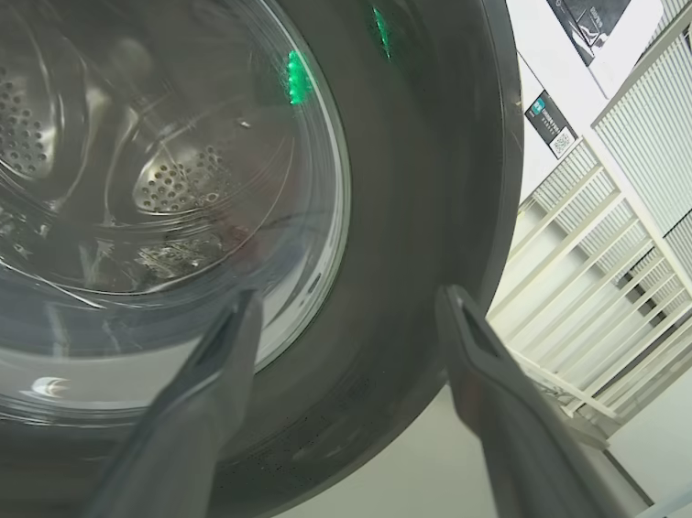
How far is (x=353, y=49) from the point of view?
0.25 m

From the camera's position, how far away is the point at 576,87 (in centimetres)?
36.8

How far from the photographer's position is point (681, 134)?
1.79 metres

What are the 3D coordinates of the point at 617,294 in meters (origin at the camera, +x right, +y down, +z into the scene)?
(1.396, 0.185, 2.218)

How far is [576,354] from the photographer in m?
2.36

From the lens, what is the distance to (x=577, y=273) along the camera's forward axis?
2020 mm

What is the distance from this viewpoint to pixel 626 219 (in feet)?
6.26

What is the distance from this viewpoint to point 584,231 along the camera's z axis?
1.81 m

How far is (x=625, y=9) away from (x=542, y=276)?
67.84 inches

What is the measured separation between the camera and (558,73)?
1.163 ft

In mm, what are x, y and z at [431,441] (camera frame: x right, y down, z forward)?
(269, 575, 1385)

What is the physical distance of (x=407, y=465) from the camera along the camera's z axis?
1.18m

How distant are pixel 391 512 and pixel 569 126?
91.2cm

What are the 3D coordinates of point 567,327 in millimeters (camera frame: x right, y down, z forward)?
(1131, 352, 2216)
